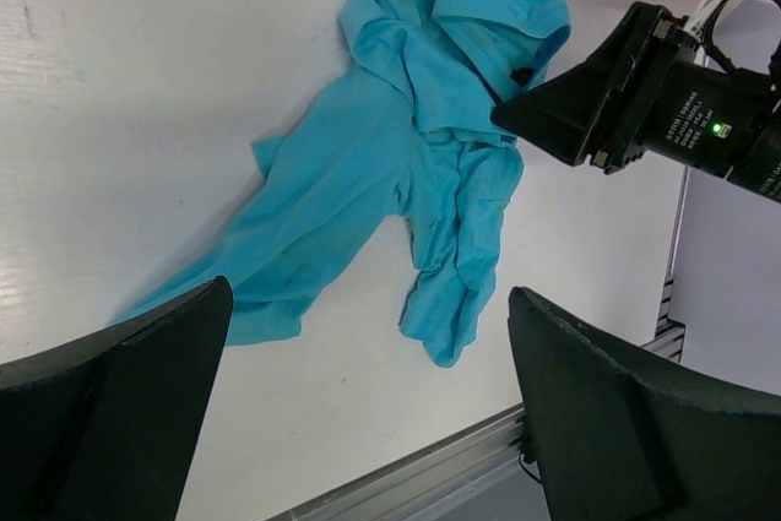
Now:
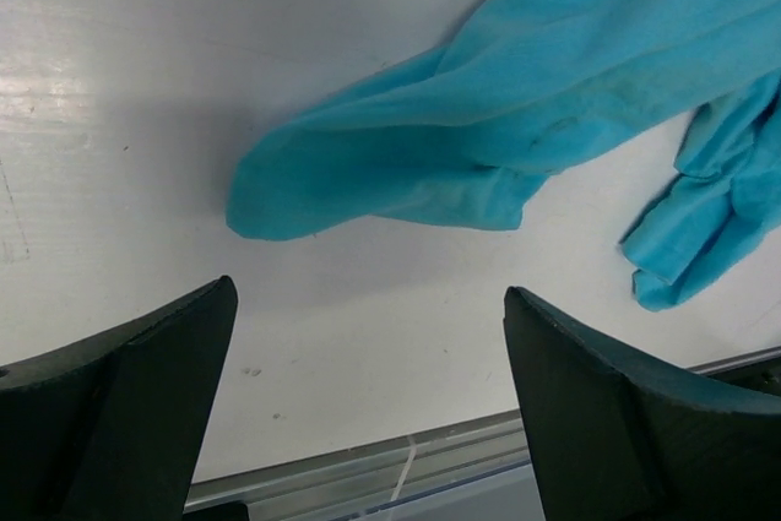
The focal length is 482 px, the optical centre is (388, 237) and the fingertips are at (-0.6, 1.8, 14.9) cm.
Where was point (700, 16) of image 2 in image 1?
[327, 208]
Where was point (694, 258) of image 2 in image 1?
[451, 323]
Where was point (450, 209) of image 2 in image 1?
[247, 333]
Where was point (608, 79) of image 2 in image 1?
[305, 243]
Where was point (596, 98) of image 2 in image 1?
[312, 251]
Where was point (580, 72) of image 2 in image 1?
[275, 249]
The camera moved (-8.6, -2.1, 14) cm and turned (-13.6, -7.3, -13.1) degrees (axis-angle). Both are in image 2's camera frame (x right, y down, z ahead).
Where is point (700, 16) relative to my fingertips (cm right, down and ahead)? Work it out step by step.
Same point in image 1: (327, 208)
Lens distortion: small
With the camera's turn undone = (327, 208) rotated by (13.6, 7.3, 13.1) degrees = (409, 84)
Shift in x = 409 - 700 = -291 px
Pixels from centre = 409 - 388 = 21 px
Depth = (focal length * move right - pixels from centre * move ahead) / shift = (482 * (-8.6) - 21 * 14) / (-291) = (-4145.2 - 294) / (-291) = -4439.2 / (-291) = 15.3 cm
Right of the camera ~ 10.1 cm
Down from the camera ~ -7.1 cm
From the fingertips = (right, down, depth) - fingertips = (10.1, -7.1, 15.3) - (-0.6, 1.8, 14.9) = (10.7, -8.9, 0.4) cm
Between the fingers? no
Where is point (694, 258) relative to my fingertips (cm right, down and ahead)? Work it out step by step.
Same point in image 1: (451, 323)
Lens distortion: small
With the camera's turn undone = (451, 323) rotated by (13.6, 7.3, 13.1) degrees = (505, 228)
Shift in x = 505 - 694 = -189 px
Pixels from centre = 505 - 388 = 117 px
Depth = (focal length * move right - pixels from centre * move ahead) / shift = (482 * (-8.6) - 117 * 14) / (-189) = (-4145.2 - 1638) / (-189) = -5783.2 / (-189) = 30.6 cm
Right of the camera ~ 19.7 cm
Down from the camera ~ 1.3 cm
From the fingertips = (right, down, depth) - fingertips = (19.7, 1.3, 30.6) - (-0.6, 1.8, 14.9) = (20.3, -0.5, 15.7) cm
Between the fingers? no
